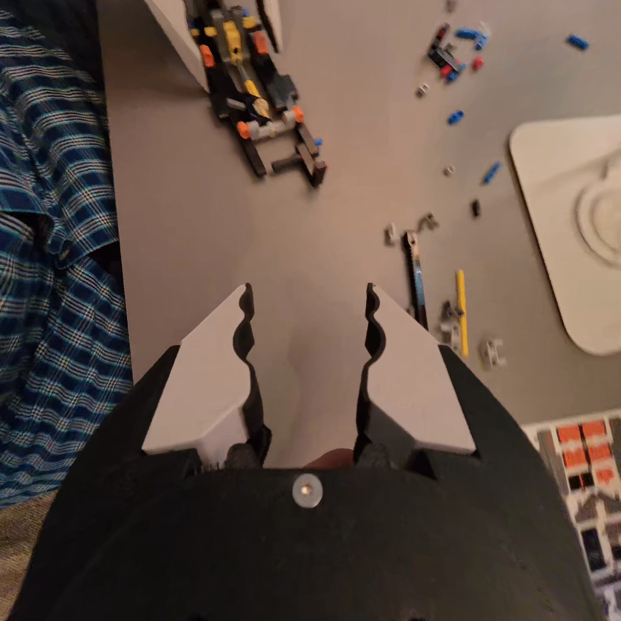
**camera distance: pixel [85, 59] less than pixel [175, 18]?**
Nope.

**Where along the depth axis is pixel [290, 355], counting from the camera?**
Approx. 7.9 in.

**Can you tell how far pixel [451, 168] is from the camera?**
Approx. 9.4 in.

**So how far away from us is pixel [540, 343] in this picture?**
Approx. 8.9 in.

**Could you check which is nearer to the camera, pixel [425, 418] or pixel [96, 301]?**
Pixel [425, 418].

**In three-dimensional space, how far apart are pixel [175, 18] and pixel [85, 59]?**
Approx. 4.8 in.

